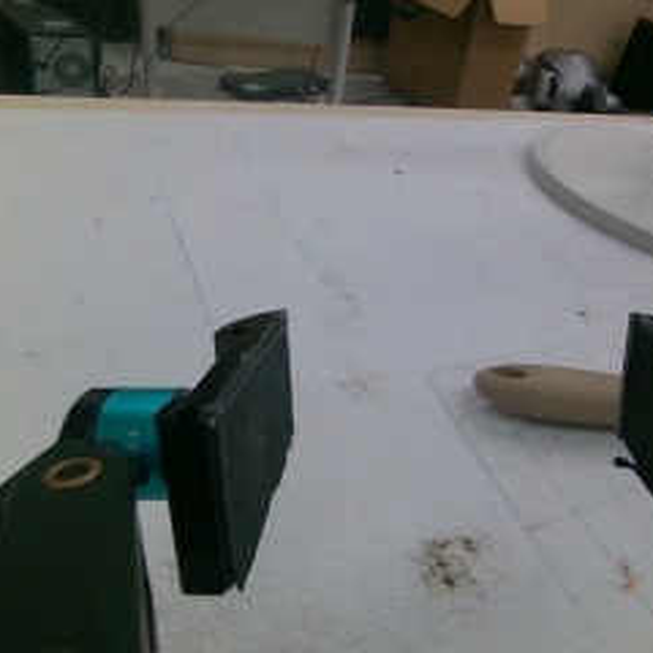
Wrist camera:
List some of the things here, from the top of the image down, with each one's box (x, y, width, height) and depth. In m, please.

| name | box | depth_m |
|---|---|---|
| cardboard box | [384, 0, 166, 109] | 2.281 |
| cardboard box | [158, 30, 226, 43] | 2.287 |
| beige handled utensil | [473, 365, 147, 62] | 0.215 |

